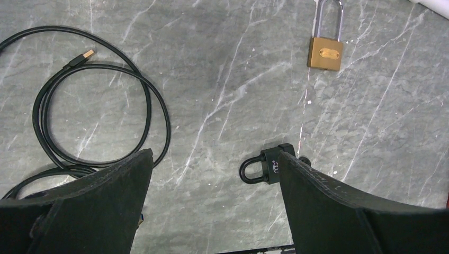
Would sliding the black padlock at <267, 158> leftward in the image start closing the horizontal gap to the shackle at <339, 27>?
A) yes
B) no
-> B
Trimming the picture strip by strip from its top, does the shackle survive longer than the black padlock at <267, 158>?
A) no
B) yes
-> A
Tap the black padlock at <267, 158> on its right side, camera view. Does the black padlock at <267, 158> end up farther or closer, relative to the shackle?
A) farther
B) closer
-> A
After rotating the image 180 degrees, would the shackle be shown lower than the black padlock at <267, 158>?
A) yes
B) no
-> A
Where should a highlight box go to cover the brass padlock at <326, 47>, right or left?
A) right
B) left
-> A
